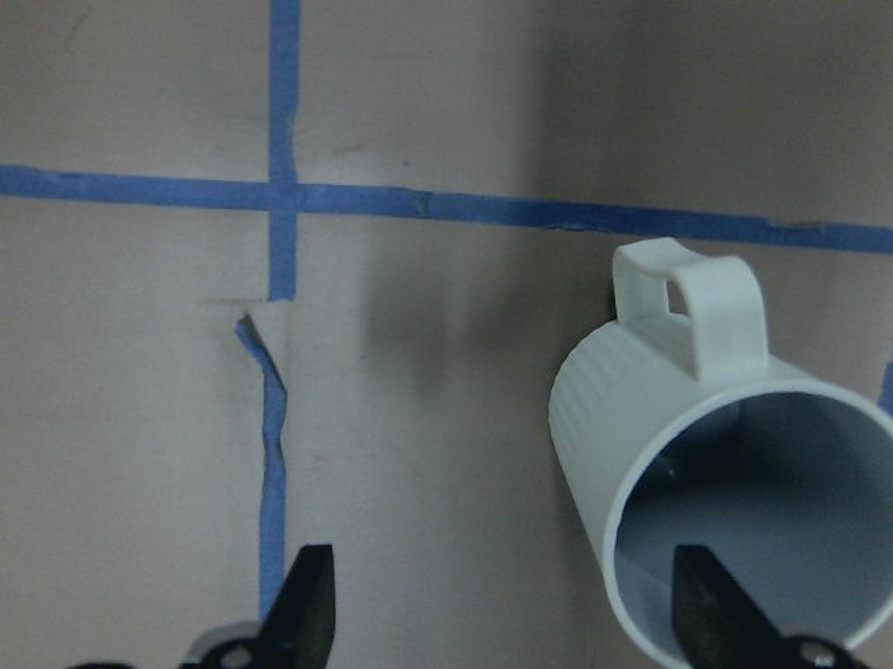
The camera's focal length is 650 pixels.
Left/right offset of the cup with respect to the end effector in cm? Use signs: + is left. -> -9.2
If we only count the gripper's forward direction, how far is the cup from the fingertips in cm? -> 9.4
